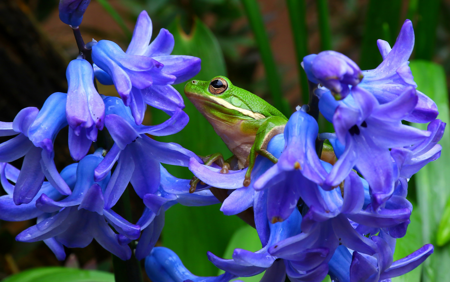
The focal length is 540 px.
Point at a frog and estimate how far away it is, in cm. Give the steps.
Pixel: (236, 122)
Edge pixels: (207, 81), (273, 162)
Apparent span = √((273 - 207)² + (162 - 81)²) = 104 px
Actual span ≈ 2.6 cm
Depth = focal length × actual span / apparent span = 540 × 2.6 / 104 = 13.5 cm
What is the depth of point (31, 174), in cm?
11.0
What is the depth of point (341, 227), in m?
0.100
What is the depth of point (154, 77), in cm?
11.2
